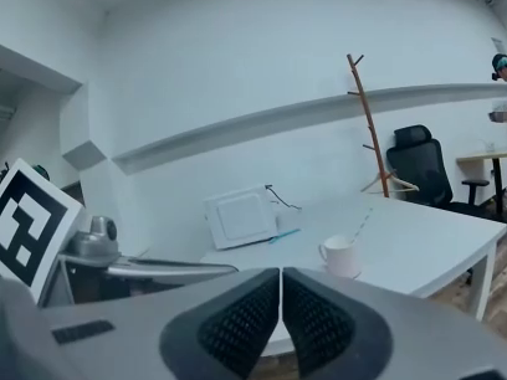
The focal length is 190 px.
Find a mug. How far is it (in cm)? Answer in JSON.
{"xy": [339, 255], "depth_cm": 40.8}
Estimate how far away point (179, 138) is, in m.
1.32
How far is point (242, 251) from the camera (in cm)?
76.7
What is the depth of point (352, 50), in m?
1.31
